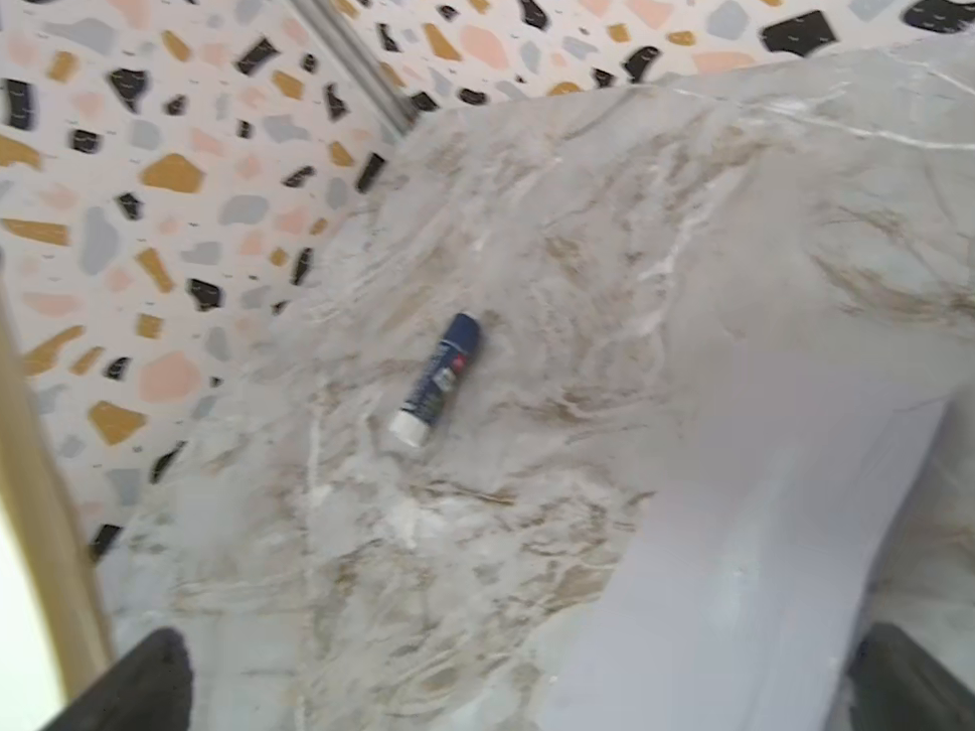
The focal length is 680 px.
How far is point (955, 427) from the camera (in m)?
0.306
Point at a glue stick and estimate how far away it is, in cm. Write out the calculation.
Pixel: (441, 378)
Edges: (401, 443), (475, 319)
Size in pixels = √((475 − 401)² + (443 − 319)²) = 144 px
Actual size ≈ 10.1 cm
Depth = focal length × actual size / size in pixels = 680 × 10.1 / 144 = 47.7 cm
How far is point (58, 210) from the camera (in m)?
0.676
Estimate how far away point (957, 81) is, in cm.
42.5
